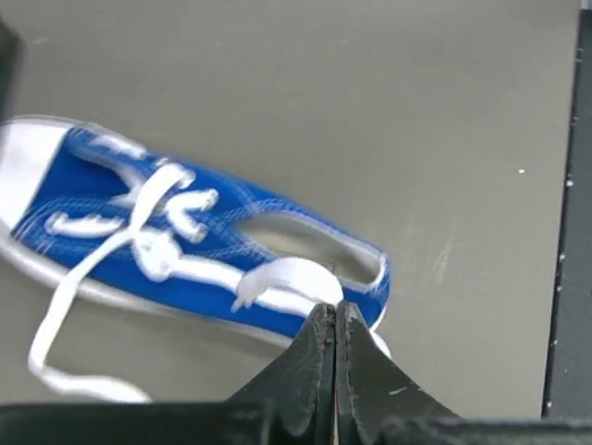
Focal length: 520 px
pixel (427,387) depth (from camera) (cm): 29.3
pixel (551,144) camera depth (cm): 34.9
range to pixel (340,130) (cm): 35.2
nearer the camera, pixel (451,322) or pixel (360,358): pixel (360,358)
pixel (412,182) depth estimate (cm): 33.9
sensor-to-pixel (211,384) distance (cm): 29.4
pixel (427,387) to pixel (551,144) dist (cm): 19.0
